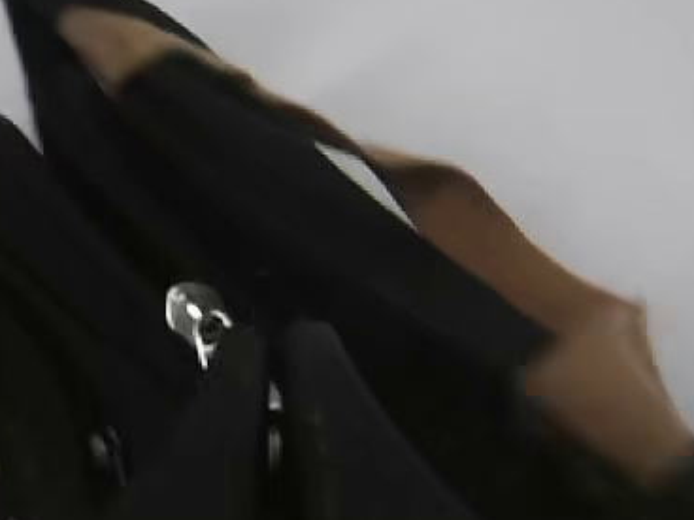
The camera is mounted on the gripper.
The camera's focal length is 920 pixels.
the point at <327, 447> distance from lens (cm): 9.0
the point at <432, 503> distance from lens (cm): 8.1
the point at <231, 487> distance from lens (cm): 8.2
the point at <2, 36> distance from lens (cm): 38.9
the point at <670, 140> distance from lens (cm): 33.6
